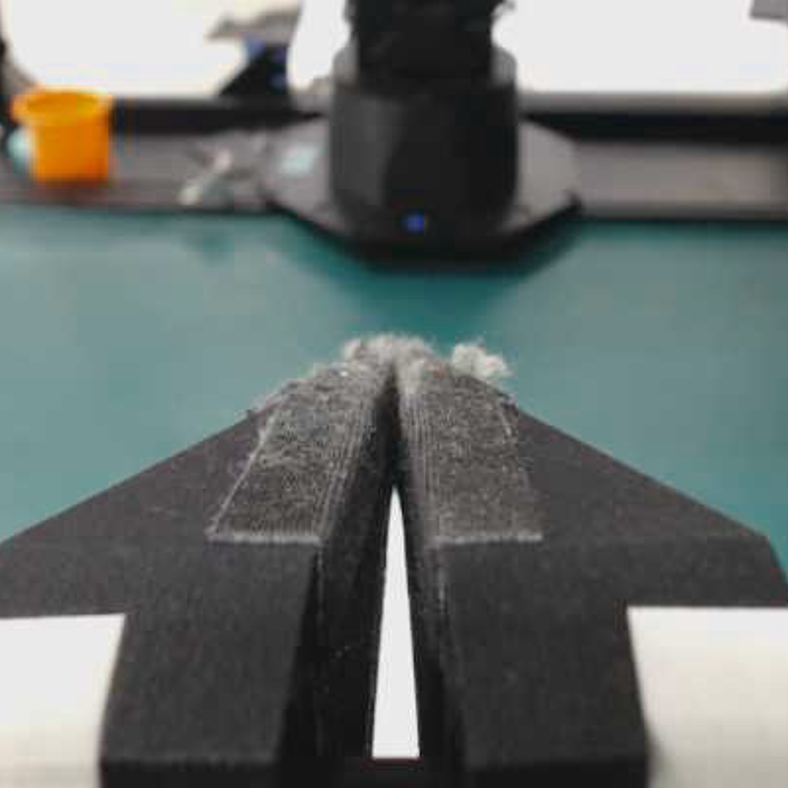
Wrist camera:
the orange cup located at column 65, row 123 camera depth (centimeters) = 84
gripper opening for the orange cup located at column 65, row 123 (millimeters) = 53
